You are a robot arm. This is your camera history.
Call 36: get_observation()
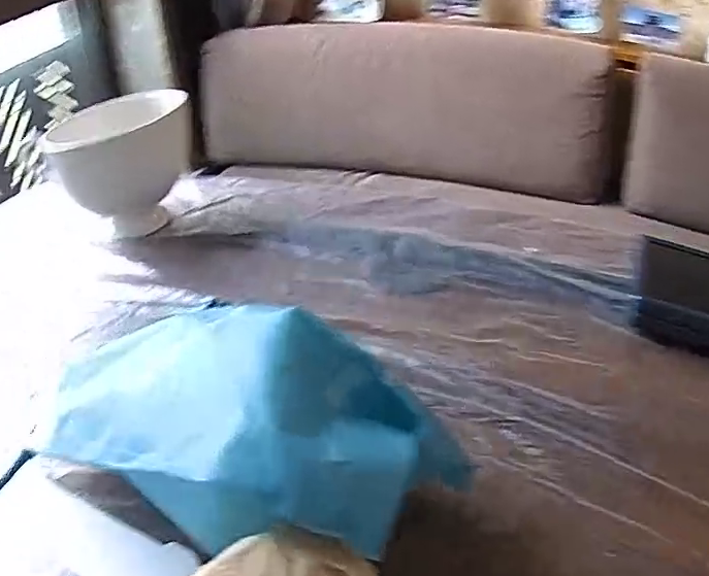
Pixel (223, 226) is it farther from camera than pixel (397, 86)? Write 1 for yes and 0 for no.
0
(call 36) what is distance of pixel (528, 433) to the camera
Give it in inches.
The distance between the camera and pixel (528, 433) comes out to 8.3 in.
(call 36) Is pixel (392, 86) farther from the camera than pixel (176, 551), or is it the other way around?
In terms of distance to the camera, between pixel (392, 86) and pixel (176, 551) the larger belongs to pixel (392, 86).
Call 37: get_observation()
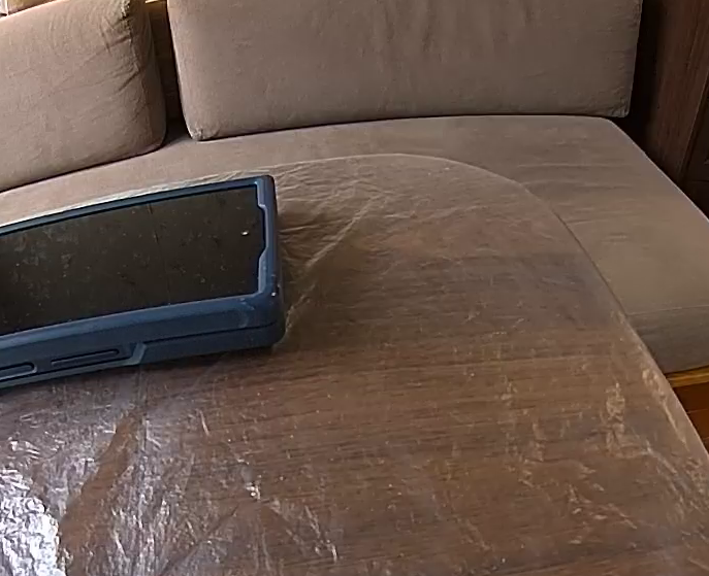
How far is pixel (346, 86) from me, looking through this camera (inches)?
The estimated depth of pixel (346, 86) from the camera is 46.9 in.
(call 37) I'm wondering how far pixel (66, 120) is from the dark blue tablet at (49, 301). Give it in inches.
The segment joining the dark blue tablet at (49, 301) and pixel (66, 120) has a length of 43.9 in.
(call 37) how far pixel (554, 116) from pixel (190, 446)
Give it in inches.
The 3D distance between pixel (554, 116) and pixel (190, 446) comes to 51.9 in.
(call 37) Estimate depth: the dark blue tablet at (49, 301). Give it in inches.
The depth of the dark blue tablet at (49, 301) is 6.0 in.
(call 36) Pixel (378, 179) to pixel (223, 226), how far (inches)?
distance from pixel (378, 179) to pixel (223, 226) is roughly 42.8 in
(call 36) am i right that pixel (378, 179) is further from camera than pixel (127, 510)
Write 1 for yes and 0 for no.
1
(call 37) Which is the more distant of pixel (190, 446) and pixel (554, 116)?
Of pixel (190, 446) and pixel (554, 116), the one with the larger depth is pixel (554, 116).
